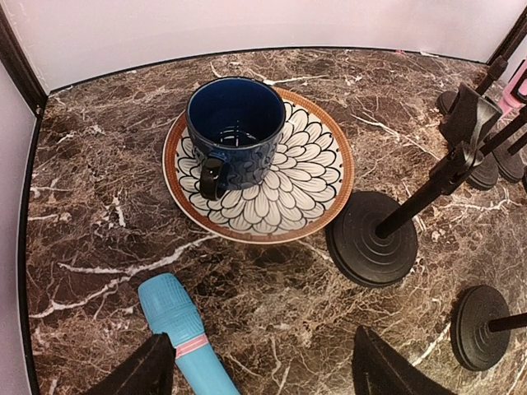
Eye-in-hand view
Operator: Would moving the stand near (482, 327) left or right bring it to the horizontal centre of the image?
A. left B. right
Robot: A.
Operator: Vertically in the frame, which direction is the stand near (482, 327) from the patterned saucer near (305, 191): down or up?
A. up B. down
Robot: B.
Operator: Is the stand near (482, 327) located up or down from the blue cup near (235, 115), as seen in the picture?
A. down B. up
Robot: A.
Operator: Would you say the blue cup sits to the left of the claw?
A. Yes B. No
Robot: A.
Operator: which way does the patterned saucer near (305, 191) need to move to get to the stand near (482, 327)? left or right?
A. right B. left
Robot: A.
